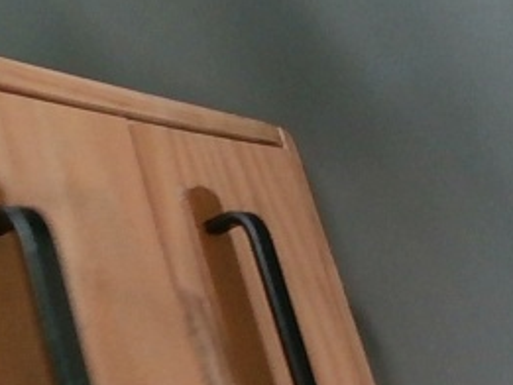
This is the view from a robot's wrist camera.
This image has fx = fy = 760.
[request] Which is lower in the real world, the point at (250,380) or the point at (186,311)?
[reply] The point at (250,380) is lower.
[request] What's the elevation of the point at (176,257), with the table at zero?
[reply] It's 16.8 centimeters up.
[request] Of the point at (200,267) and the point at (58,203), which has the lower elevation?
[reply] The point at (200,267) is lower.
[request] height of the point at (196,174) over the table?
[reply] It's 12.6 centimeters up.
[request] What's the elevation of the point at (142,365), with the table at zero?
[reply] It's 21.2 centimeters up.
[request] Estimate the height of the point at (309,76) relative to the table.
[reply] It's 0.0 centimeters up.
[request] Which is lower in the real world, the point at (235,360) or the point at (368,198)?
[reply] The point at (368,198) is lower.
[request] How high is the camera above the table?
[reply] It's 44.6 centimeters up.
